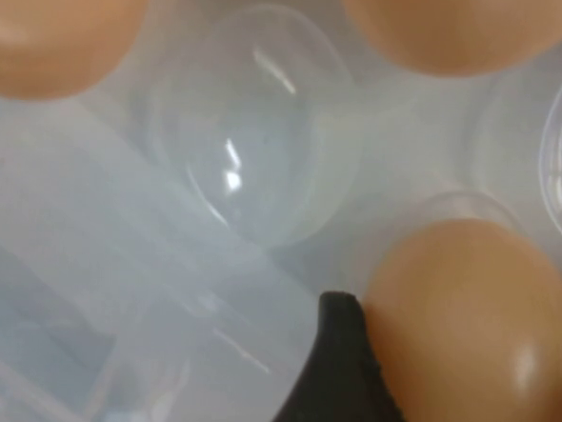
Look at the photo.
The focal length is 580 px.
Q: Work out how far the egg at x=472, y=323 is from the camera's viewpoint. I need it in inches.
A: Estimated at 4.0 in.
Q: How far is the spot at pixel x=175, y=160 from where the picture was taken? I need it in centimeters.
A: Close to 13.2 cm.
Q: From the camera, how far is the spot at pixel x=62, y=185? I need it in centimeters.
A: About 14.0 cm from the camera.
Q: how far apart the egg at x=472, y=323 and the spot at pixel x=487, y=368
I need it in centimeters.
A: roughly 0.8 cm
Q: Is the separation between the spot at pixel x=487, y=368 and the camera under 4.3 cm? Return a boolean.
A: false
